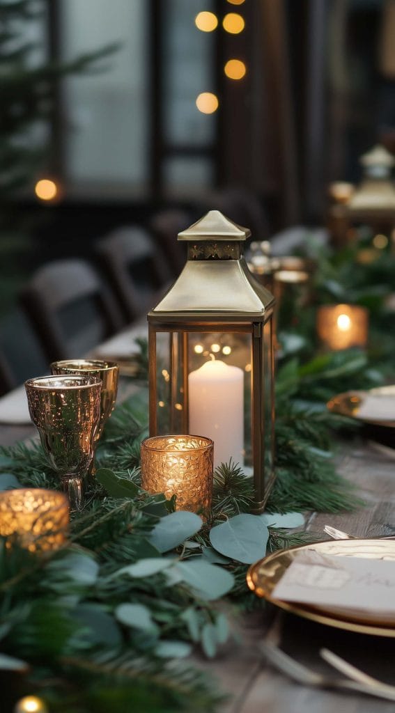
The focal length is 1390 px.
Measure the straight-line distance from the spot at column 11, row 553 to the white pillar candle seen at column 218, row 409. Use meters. 0.42 m
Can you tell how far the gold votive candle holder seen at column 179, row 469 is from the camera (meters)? 1.38 m
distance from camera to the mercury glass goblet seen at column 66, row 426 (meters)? 1.36 m
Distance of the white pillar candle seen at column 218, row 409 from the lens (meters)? 1.55 m
